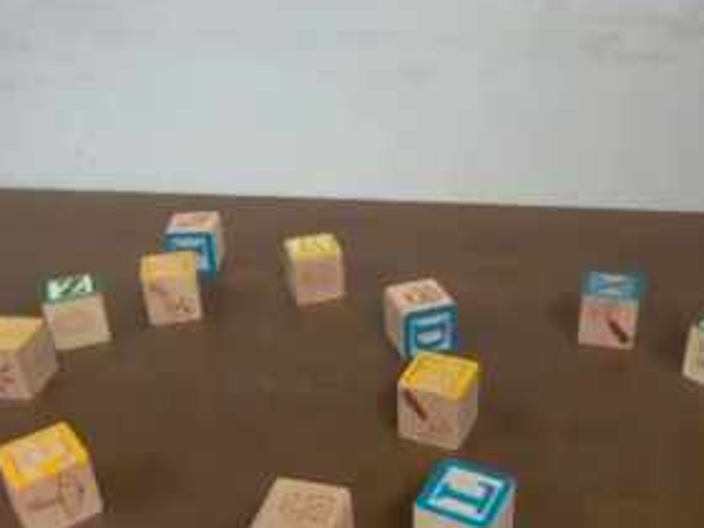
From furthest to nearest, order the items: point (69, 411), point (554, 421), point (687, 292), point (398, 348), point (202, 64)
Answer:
point (202, 64) → point (687, 292) → point (398, 348) → point (69, 411) → point (554, 421)

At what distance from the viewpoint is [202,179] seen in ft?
2.252

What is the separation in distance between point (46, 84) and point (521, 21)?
0.375m

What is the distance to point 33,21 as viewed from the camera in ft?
2.130

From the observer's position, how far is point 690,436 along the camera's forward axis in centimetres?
37.6

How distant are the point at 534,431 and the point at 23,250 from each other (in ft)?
1.314

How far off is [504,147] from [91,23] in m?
0.328

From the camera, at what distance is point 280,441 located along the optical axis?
39.2cm

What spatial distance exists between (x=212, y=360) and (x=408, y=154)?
262 millimetres

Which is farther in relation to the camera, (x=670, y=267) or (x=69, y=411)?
(x=670, y=267)

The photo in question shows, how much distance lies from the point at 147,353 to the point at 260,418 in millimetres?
96

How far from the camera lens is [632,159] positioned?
61.6 centimetres

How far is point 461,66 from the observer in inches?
23.93

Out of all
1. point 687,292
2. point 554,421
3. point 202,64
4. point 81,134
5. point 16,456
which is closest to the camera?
point 16,456

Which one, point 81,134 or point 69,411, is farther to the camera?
point 81,134

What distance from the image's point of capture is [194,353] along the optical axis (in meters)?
0.468

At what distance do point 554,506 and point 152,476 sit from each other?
0.592 feet

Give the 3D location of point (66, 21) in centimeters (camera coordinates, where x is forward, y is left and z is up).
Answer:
(64.5, 21.5, 18.4)

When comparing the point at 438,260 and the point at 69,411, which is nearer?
the point at 69,411

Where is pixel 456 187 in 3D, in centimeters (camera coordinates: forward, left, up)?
(65.1, -8.5, 6.1)

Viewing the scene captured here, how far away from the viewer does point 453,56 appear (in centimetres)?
60.5

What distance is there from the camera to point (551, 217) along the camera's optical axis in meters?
0.622

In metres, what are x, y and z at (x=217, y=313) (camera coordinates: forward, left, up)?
(0.509, 0.082, -0.031)
